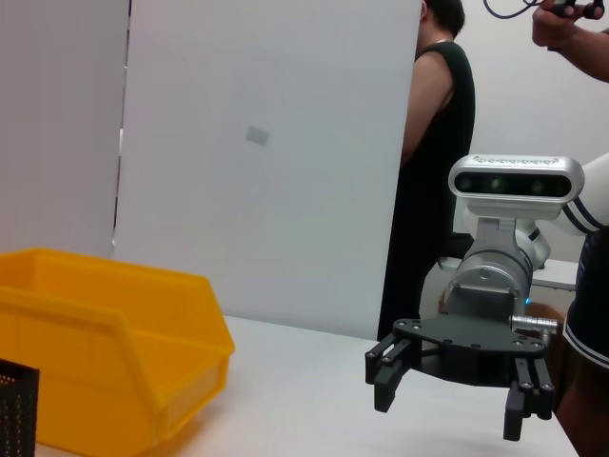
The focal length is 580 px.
**Question:** Is the point at (369, 196) more than 40 centimeters from where the picture was taken?
**Answer:** Yes.

**Question:** Can you tell me whether the point at (121, 196) or the point at (491, 107) is closer to the camera?
**Answer:** The point at (121, 196).

**Question:** What's the depth of the point at (565, 414) in this frame?
**Answer:** About 133.9 centimeters.

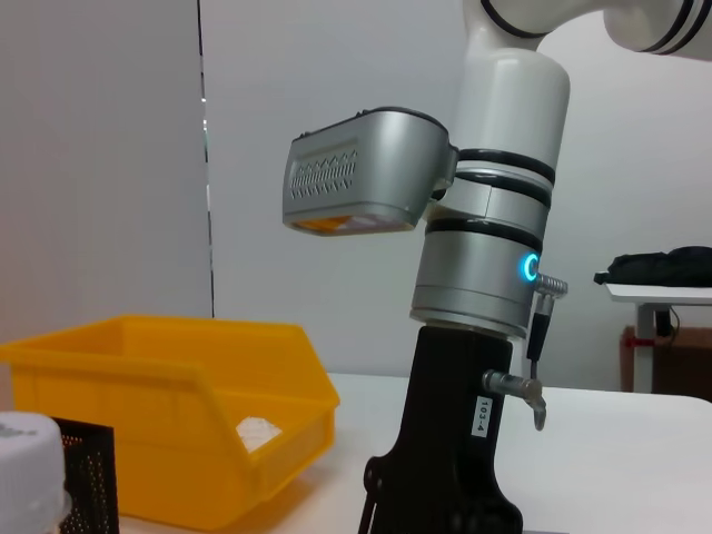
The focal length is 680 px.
**Question:** Is the point at (591, 334) more than 100 centimeters from where the picture was taken?
**Answer:** Yes.

**Question:** Can you tell me whether the point at (313, 104) or the point at (117, 191) is closer to the camera?
**Answer:** The point at (117, 191).

**Question:** What's the depth of the point at (233, 20) in this frame?
**Answer:** About 86.5 centimeters.

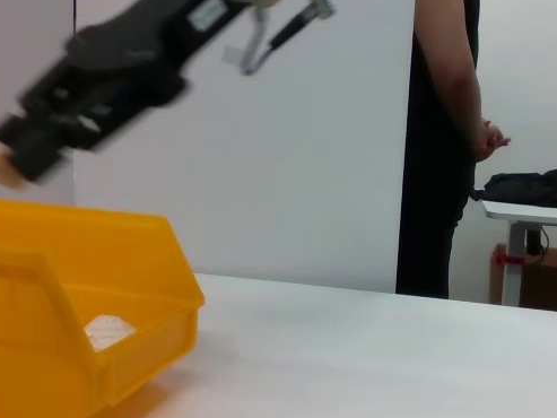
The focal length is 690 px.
**Question:** Is the point at (109, 341) more than 80 centimeters from where the picture was taken?
**Answer:** No.

**Question:** Can you tell me whether the point at (219, 122) or the point at (338, 341) is closer to the camera?
**Answer:** The point at (338, 341).

**Question:** What's the depth of the point at (218, 329) in this frame?
**Answer:** About 63.9 centimeters.

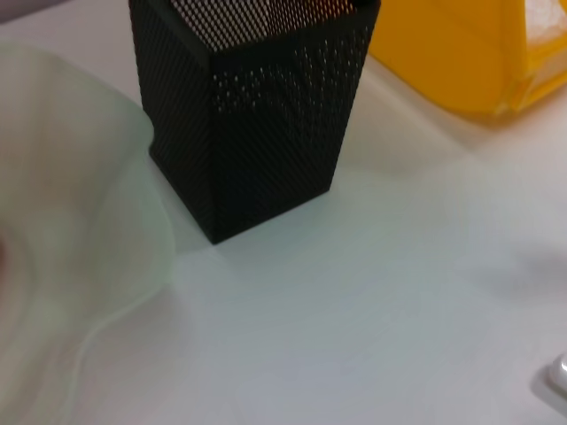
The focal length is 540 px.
**Question:** Is the point at (521, 320) more than 40 centimeters from where the picture was taken?
**Answer:** No.

**Question:** Can you tell me whether the point at (162, 19) or the point at (260, 164) is closer to the camera?
**Answer:** The point at (162, 19).

**Question:** What's the depth of the point at (309, 176) in this frame?
**Answer:** About 26.0 centimeters.

